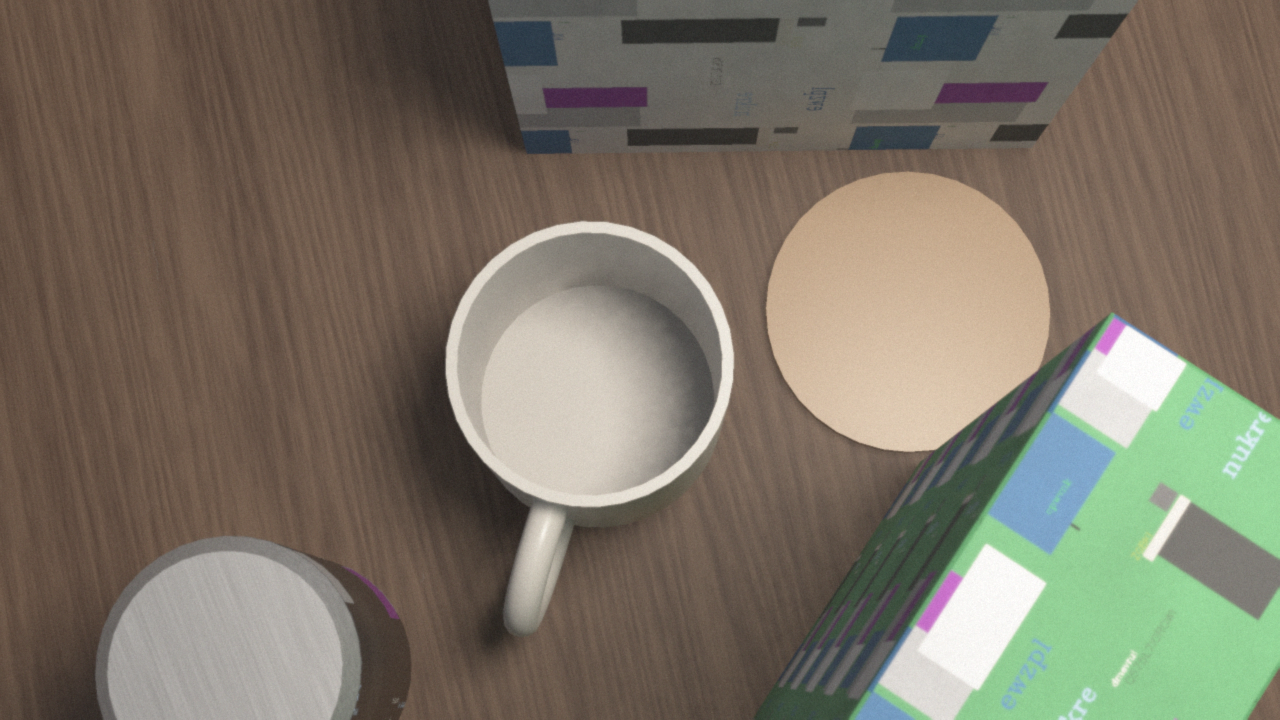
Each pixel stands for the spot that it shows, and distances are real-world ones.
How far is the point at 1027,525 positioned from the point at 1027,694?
29mm

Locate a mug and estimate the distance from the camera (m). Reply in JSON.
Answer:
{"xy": [587, 386], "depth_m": 0.667}

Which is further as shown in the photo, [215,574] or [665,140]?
[665,140]

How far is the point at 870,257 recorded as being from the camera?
67.2 cm

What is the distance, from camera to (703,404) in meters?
0.666

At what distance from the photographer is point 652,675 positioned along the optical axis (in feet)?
2.161

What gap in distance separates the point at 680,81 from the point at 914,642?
257 mm

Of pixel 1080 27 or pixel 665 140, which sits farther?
pixel 665 140

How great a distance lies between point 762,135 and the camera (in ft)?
2.165

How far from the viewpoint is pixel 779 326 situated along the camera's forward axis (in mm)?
669

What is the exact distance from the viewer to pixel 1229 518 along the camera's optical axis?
379mm

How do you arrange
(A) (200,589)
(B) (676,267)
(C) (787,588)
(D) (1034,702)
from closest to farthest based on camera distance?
1. (D) (1034,702)
2. (A) (200,589)
3. (B) (676,267)
4. (C) (787,588)

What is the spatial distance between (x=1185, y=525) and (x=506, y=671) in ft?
1.042

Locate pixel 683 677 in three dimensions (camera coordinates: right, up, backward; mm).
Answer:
(13, -96, -659)

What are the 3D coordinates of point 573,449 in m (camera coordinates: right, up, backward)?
(-0.020, -0.027, -0.664)

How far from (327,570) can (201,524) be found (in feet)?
0.372

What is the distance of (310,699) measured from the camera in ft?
1.764

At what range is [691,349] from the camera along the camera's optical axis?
0.668 m
